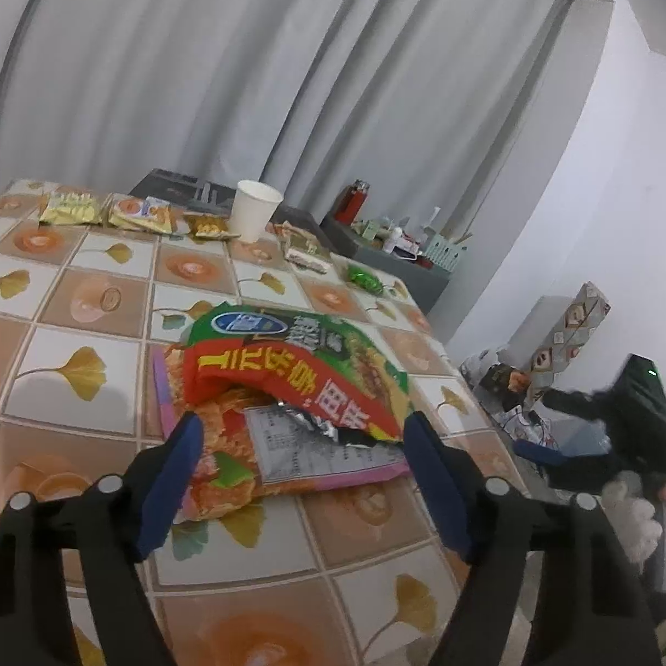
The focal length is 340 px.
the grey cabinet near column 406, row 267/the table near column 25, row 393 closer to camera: The table
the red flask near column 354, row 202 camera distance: 126.6 cm
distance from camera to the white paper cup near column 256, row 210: 47.8 cm
